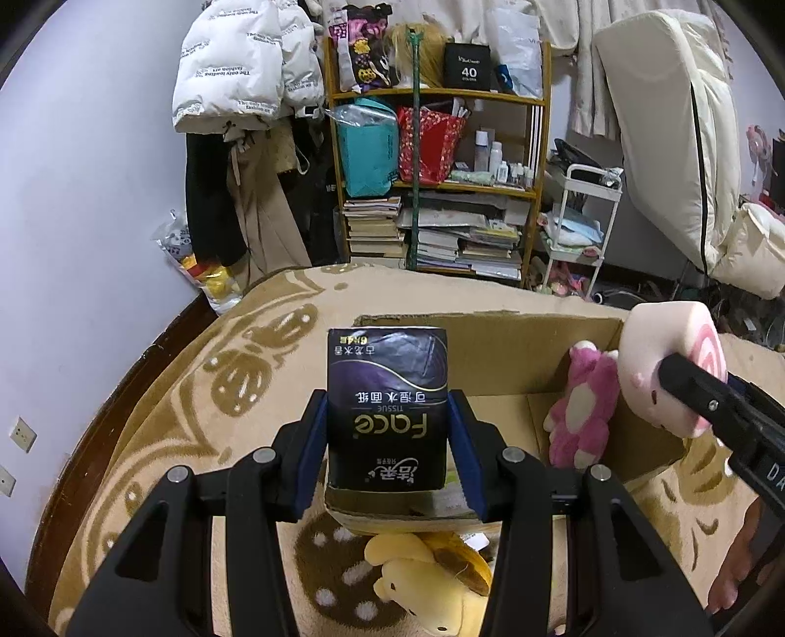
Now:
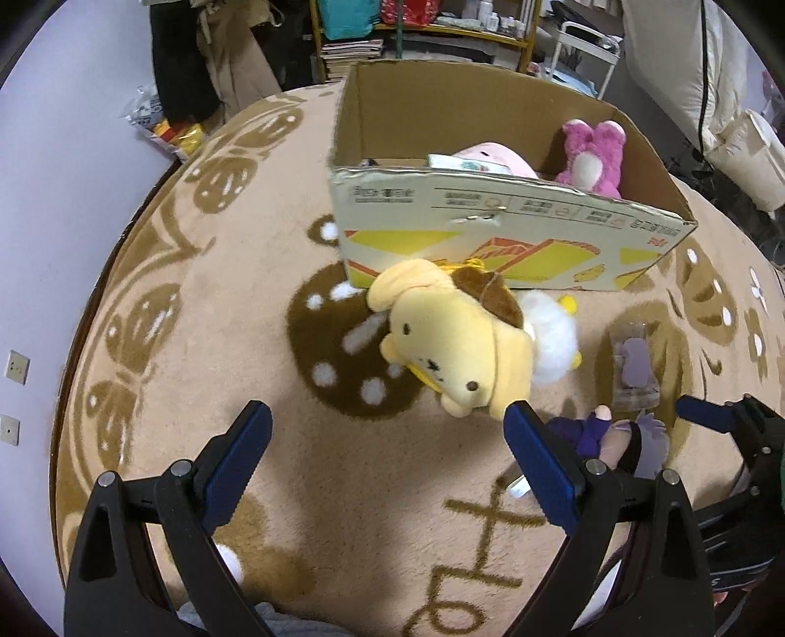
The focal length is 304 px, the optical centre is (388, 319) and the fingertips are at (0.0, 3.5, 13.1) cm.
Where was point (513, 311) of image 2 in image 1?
[480, 588]
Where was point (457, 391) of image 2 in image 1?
[430, 628]
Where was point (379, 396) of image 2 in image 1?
[371, 614]
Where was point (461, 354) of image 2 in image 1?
[433, 611]
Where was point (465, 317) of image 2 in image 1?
[439, 588]
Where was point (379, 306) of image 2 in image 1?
[373, 562]
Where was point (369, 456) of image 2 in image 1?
out of view
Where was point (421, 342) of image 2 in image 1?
[404, 597]
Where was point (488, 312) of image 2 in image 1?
[459, 585]
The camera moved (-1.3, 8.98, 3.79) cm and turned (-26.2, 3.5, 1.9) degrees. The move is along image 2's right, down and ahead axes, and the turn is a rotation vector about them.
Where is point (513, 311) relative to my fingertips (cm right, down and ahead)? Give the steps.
Match in image 1: (480, 588)
Lens distortion: too large to triangulate
Depth ≈ 14.4 cm
Right of the camera ≈ 6.3 cm
Down from the camera ≈ -0.4 cm
Offset = (right, down, depth) - fingertips = (6.3, -0.4, 14.4) - (0.0, 3.5, 13.1) = (6.3, -3.9, 1.3) cm
Between the fingers? no
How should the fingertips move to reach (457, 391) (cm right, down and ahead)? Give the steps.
Match in image 1: (430, 628)
Lens distortion: too large to triangulate
Depth ≈ 15.4 cm
Right of the camera ≈ 3.6 cm
Down from the camera ≈ 3.8 cm
Offset = (right, down, depth) - fingertips = (3.6, 3.8, 15.4) - (0.0, 3.5, 13.1) = (3.6, 0.3, 2.3) cm
Between the fingers? no
